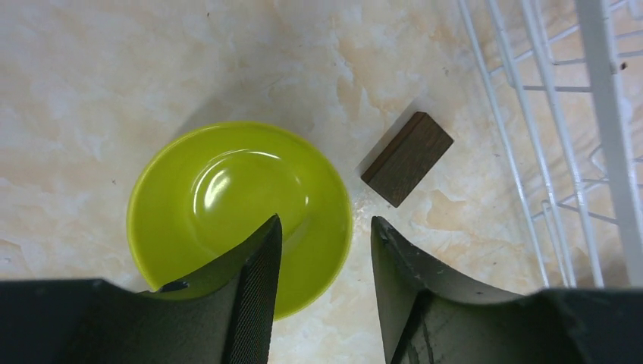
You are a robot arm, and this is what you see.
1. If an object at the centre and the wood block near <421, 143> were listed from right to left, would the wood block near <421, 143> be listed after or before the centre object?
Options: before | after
before
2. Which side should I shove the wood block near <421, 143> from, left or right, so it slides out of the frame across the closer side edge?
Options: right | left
left
